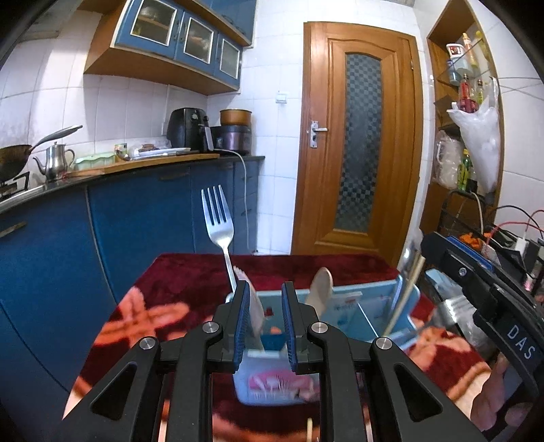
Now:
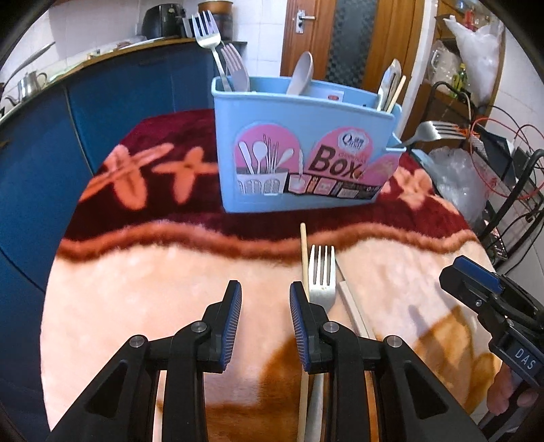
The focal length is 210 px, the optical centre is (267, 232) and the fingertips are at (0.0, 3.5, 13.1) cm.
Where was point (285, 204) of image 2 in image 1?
[295, 402]
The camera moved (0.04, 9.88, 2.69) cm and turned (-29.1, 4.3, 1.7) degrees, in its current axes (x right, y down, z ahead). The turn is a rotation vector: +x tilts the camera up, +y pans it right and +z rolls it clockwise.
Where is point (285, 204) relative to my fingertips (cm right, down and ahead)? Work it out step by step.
Match in image 1: (295, 402)
Lens distortion: too large to triangulate
Estimated depth ≈ 20.1 cm
Right of the camera = (x - centre x) * depth / focal length = (285 - 267) * 20.1 / 210 = 1.7 cm
Down from the camera = (y - centre y) * depth / focal length = (204 - 232) * 20.1 / 210 = -2.7 cm
Offset = (right, down, depth) - fingertips = (1.7, -2.7, 20.1) - (0.0, 3.5, 13.1) = (1.7, -6.2, 7.0) cm
Between the fingers? no
